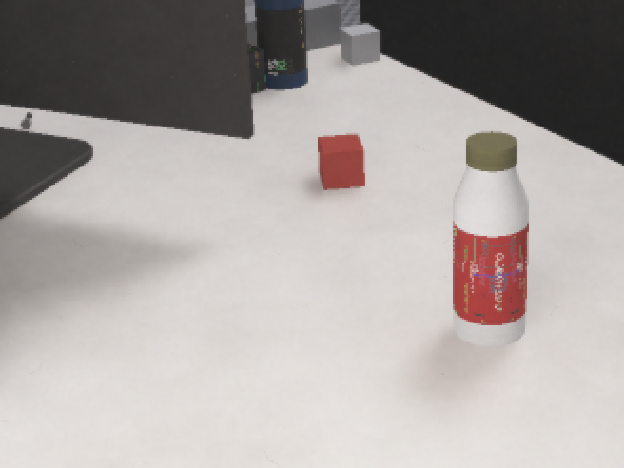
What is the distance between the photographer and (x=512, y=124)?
1.083 m

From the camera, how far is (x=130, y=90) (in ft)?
2.996

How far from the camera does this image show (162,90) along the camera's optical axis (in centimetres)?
90.0

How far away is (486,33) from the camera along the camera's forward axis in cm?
132.4

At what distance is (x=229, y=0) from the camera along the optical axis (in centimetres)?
84.2

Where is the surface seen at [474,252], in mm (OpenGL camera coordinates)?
(97, -10, -735)

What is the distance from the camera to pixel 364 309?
0.808m

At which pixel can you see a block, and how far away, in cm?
(341,162), 96.7 cm

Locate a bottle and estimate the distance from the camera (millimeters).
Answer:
(280, 18), 1157 millimeters

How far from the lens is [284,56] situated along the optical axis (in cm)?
117.4

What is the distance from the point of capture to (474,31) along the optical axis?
134.1 cm
